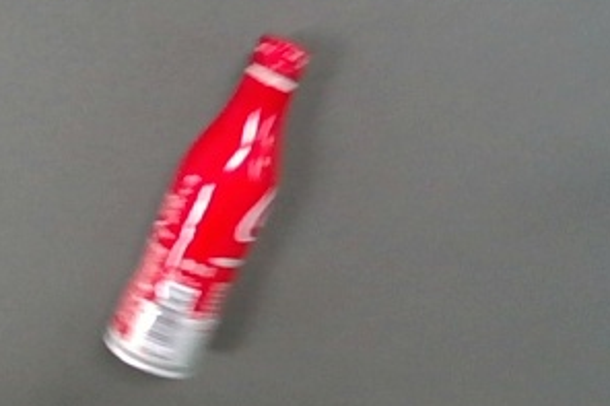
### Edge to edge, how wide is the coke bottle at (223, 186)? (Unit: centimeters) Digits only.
5.0

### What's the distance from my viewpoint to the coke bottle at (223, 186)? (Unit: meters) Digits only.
0.396

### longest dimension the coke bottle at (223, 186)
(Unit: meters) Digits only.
0.188

